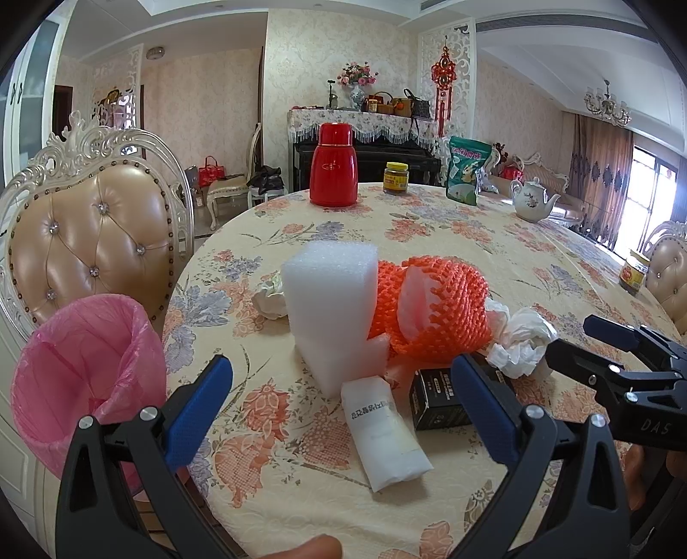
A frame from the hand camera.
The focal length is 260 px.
Please compare the spot at 230,206 and the spot at 262,445 and say which is nearer to the camera. the spot at 262,445
From the camera, how far is the spot at 164,165? Roughly is fine. 0.5 m
The spot at 427,345: more than 0.4 m from the lens or not? Return a boolean. false
Figure out whether the spot at 540,155 or the spot at 257,197 is nearer the camera. the spot at 257,197
